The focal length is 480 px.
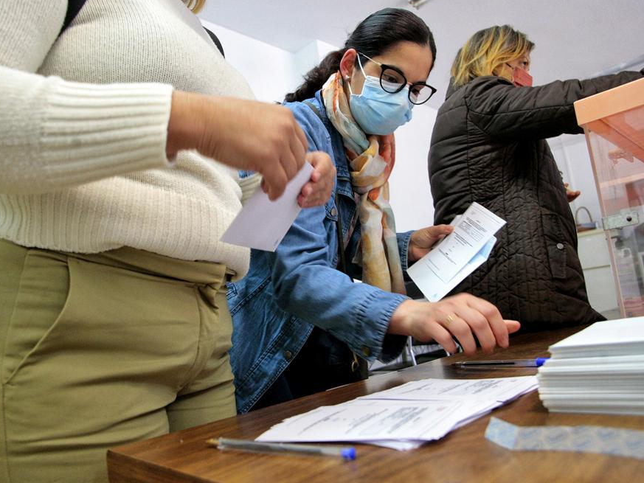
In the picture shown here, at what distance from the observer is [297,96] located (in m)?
1.30

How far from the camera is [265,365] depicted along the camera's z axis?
2.82ft

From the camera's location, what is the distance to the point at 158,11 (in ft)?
2.00

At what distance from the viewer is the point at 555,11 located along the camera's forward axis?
339 centimetres

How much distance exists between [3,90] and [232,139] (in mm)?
182

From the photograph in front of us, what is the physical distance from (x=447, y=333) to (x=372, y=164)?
0.61m

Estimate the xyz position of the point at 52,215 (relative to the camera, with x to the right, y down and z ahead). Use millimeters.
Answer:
(-282, -27, 503)

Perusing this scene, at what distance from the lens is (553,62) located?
4150mm

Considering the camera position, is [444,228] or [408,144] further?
[408,144]

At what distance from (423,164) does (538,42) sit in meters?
1.31

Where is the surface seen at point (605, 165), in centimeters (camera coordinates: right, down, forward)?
(61, -16, 104)

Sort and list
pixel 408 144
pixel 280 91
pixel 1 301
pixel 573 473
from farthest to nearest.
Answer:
pixel 408 144
pixel 280 91
pixel 1 301
pixel 573 473

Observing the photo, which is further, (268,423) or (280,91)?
(280,91)

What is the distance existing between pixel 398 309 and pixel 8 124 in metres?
0.51

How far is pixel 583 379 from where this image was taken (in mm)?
425

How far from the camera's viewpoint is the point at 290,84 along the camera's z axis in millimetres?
3577

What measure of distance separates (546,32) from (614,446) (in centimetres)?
403

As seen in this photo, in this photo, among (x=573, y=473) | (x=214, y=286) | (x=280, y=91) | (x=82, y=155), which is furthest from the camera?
(x=280, y=91)

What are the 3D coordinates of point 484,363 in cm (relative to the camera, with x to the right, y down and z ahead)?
(26, 19, 77)

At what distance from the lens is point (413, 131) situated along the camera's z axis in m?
4.47

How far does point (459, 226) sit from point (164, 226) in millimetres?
762

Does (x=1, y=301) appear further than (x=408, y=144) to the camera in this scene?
No

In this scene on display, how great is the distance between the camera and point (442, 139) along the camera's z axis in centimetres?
142
